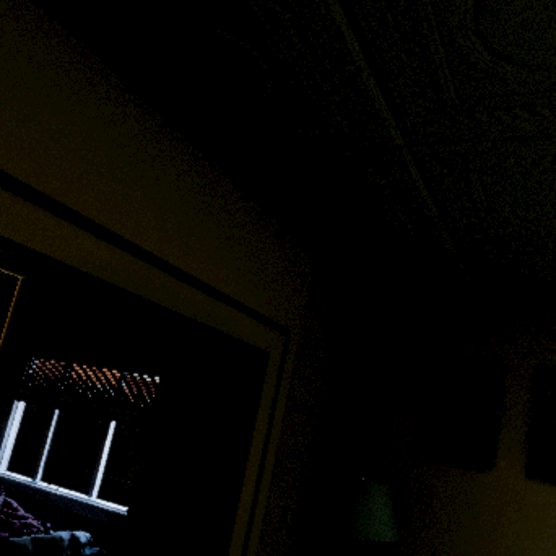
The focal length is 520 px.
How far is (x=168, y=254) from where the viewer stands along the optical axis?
2130mm

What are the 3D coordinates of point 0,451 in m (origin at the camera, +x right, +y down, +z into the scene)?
(-2.69, 1.75, 5.28)

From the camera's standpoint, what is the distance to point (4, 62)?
160 cm

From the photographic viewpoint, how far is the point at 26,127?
5.40ft

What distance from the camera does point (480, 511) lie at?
2.99 meters

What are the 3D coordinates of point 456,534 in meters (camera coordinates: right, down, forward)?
(1.13, 1.63, 3.01)

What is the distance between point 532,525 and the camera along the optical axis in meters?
2.82

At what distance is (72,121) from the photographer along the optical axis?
177 cm

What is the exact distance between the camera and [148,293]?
6.71 ft

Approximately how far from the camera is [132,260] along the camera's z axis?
1.98 m

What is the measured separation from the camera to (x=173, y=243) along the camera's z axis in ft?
7.06

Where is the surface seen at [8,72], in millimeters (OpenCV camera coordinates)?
(-724, -547, 1606)
